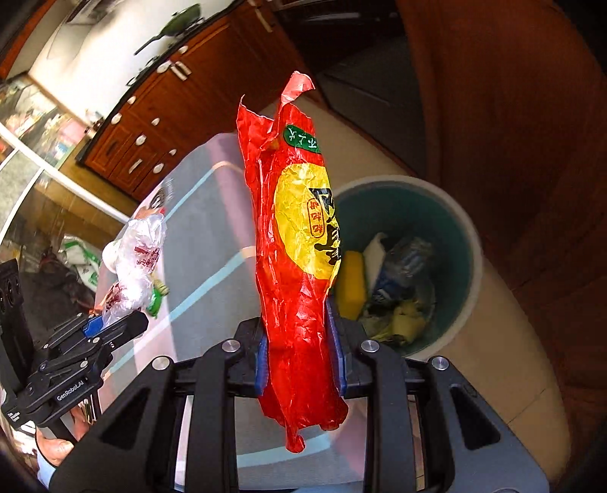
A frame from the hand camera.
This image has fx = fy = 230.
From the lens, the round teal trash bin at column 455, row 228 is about 23.0cm away.
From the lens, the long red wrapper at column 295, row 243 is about 9.6cm away.
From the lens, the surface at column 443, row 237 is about 26.6cm away.
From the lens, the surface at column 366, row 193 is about 30.1cm away.
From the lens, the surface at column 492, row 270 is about 47.9cm away.
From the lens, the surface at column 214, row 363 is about 6.7cm away.
